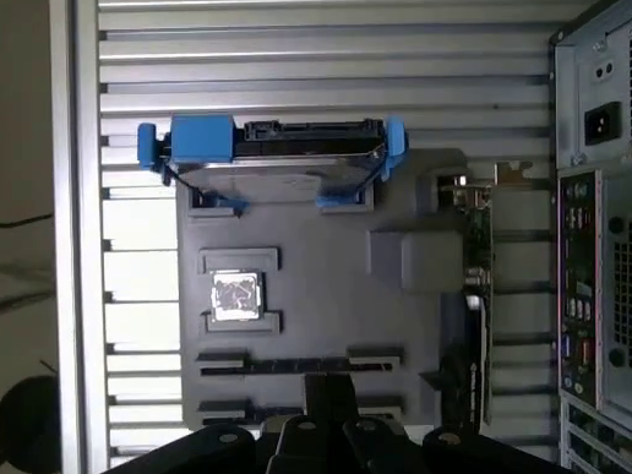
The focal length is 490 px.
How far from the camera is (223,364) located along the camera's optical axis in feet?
1.095

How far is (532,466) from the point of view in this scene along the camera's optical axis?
0.099 meters

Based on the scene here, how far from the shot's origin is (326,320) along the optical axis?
360 millimetres

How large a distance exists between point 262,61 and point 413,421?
29.4cm

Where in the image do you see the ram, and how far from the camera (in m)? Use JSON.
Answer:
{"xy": [262, 365], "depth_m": 0.351}

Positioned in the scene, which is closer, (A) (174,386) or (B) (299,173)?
(B) (299,173)

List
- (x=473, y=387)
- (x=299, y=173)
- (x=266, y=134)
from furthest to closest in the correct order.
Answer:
(x=473, y=387) → (x=299, y=173) → (x=266, y=134)

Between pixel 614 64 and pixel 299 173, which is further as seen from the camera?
pixel 614 64

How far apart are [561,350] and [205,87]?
0.329m

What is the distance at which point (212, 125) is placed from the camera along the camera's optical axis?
204 millimetres

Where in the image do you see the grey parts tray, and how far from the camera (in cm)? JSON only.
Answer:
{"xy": [312, 300], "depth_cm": 35.9}

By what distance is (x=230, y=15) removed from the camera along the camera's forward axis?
1.191 feet

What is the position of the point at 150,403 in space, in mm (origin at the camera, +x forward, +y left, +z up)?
(361, 127, -128)

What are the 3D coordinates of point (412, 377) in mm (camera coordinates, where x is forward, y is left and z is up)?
(363, -71, -105)

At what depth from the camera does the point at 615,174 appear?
1.005 feet

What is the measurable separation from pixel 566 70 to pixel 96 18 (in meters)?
0.354

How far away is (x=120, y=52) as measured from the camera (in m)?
0.358

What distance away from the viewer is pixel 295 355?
14.12 inches

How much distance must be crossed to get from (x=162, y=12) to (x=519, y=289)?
34.4 cm
